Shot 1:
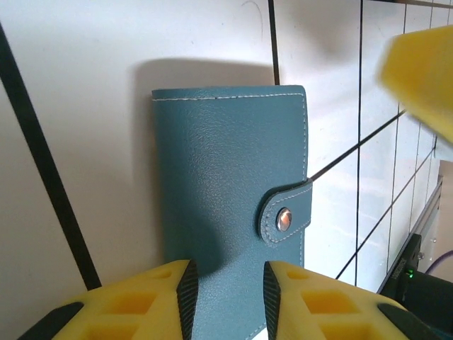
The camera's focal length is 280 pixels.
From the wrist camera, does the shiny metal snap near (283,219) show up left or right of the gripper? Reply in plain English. To bring the tool in line with the shiny metal snap near (283,219), nudge it right.
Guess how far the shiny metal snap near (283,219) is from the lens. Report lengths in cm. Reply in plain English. Along the camera's viewing axis, the shiny metal snap near (283,219) is 11.4 centimetres out.
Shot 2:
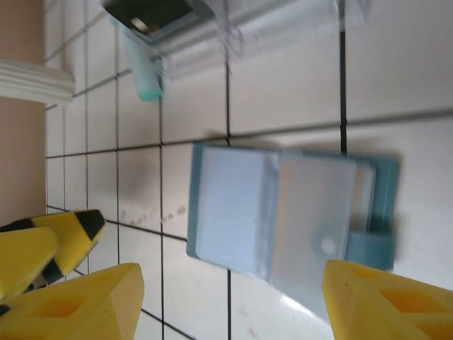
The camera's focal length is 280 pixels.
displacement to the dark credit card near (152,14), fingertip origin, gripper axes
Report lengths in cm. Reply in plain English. The arm brings its fingertips to the dark credit card near (152,14) by translating the gripper 6.5 centimetres left, 8.8 centimetres up and 19.9 centimetres forward.
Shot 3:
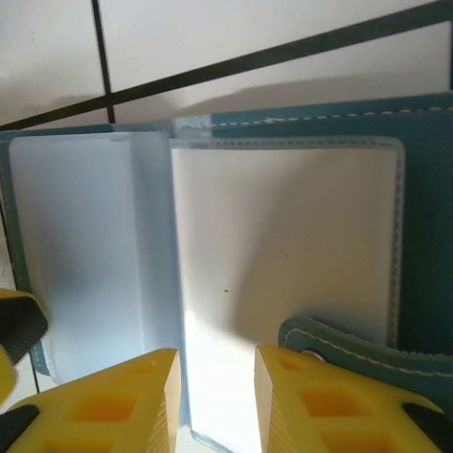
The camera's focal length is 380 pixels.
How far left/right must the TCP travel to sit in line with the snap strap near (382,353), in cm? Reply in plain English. The lateral offset of the snap strap near (382,353) from the gripper fingertips is 3.0 centimetres right.
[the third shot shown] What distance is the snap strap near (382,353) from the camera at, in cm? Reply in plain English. The snap strap near (382,353) lies at roughly 6.9 centimetres from the camera.
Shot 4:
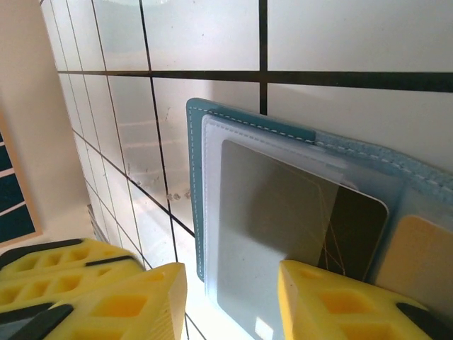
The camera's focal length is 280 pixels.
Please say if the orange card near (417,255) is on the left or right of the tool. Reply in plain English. Compared with the jaws, the orange card near (417,255) is off to the right.
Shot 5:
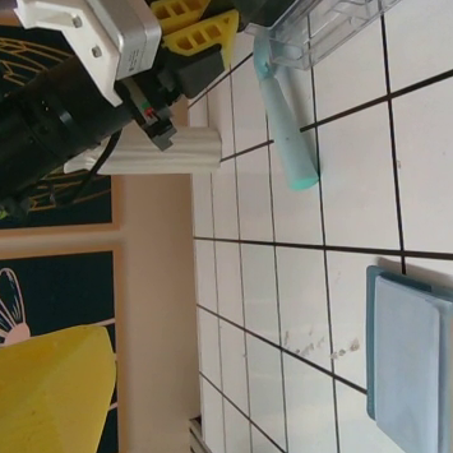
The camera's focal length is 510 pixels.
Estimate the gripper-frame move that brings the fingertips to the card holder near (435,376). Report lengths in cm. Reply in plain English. Expressed in the hand's own frame, the displacement to the card holder near (435,376) is 7.3 centimetres right, 14.9 centimetres down and 12.1 centimetres forward.
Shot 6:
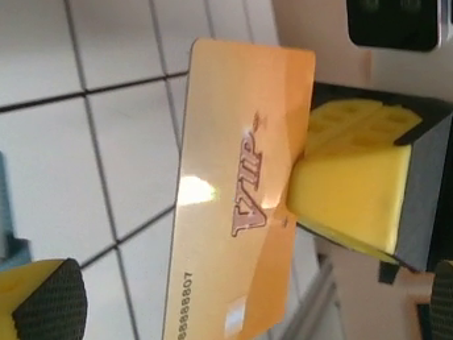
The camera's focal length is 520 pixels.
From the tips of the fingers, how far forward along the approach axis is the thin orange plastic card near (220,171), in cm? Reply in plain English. The forward offset of the thin orange plastic card near (220,171) from the gripper's fingertips along the gripper's pointing direction is 3.9 centimetres.
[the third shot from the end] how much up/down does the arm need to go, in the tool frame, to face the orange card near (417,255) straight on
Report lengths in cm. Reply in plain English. The up/down move of the end effector in its own frame that lines it up with the orange card near (417,255) is 2.4 centimetres up.
